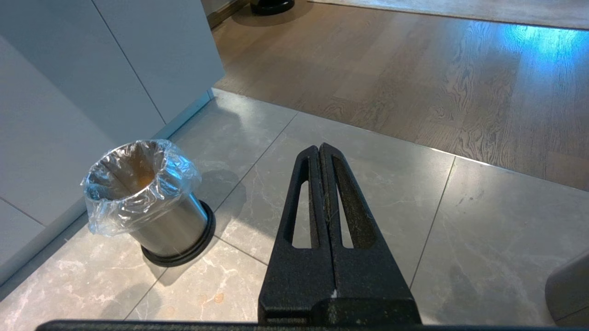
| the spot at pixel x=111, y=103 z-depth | 88.0 cm |
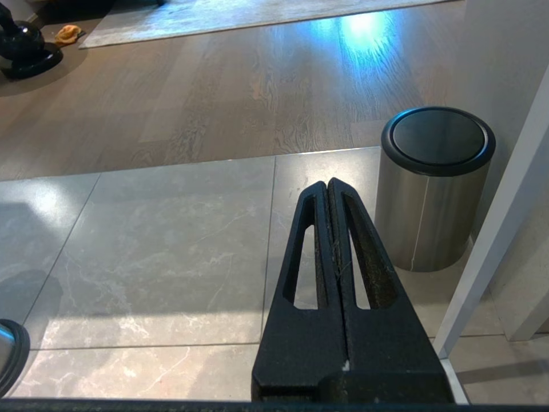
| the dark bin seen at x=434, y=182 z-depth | 62.3 cm |
